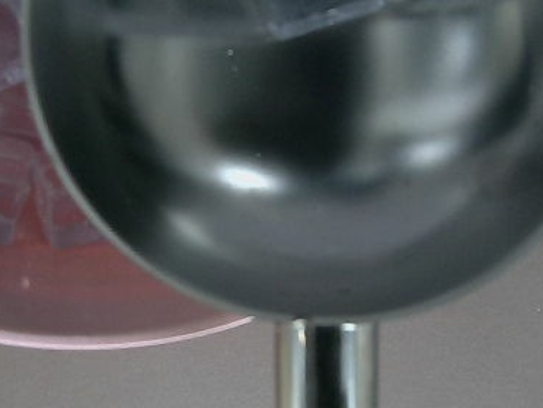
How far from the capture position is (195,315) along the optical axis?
149 millimetres

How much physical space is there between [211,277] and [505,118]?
0.200 ft

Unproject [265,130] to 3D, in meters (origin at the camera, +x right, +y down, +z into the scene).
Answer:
(-0.001, -0.014, 0.127)

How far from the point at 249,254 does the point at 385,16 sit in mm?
51

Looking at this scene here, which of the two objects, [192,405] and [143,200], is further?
[192,405]

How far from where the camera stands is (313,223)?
12.4 centimetres

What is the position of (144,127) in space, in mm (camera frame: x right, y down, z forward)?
(-23, -14, 124)

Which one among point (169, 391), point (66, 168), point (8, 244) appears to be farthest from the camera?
point (169, 391)

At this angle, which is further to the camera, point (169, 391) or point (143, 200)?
point (169, 391)

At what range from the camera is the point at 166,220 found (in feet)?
0.396

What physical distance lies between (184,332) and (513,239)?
0.231 feet

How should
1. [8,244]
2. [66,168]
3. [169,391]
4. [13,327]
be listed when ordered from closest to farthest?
1. [66,168]
2. [13,327]
3. [8,244]
4. [169,391]

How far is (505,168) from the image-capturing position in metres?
0.124

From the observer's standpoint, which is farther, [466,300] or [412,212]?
[466,300]

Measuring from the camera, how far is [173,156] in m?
0.124

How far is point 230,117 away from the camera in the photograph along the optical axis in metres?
0.127

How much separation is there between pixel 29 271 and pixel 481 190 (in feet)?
0.344

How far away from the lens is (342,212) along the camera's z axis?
0.408 ft

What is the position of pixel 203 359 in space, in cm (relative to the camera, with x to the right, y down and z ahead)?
(-2.6, 5.8, 24.8)

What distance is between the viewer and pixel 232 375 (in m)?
0.251

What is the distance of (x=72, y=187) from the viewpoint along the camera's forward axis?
114mm
